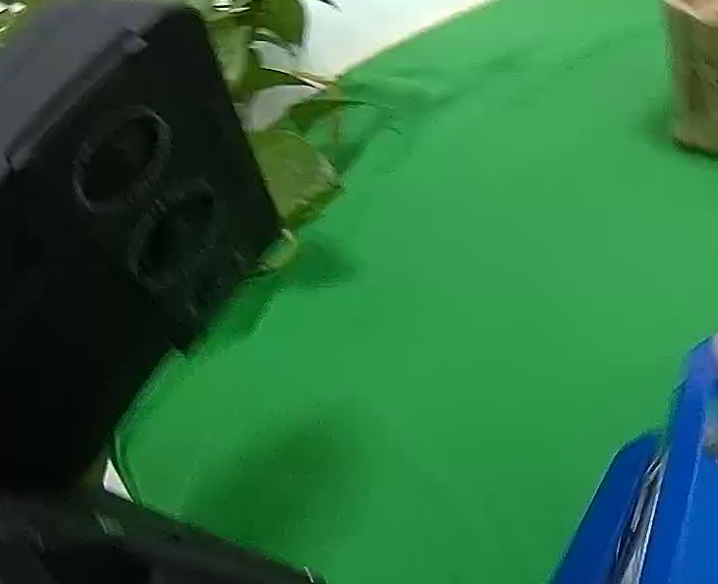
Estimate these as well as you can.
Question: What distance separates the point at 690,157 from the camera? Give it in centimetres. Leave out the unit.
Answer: 28.8

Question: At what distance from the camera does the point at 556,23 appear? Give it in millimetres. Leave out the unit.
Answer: 596

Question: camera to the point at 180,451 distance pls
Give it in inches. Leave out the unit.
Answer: 11.5

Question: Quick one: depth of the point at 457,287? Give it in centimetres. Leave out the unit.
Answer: 28.2

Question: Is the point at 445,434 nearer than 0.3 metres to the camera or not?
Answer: yep

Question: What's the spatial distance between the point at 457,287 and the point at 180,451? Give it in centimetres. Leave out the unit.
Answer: 15.9

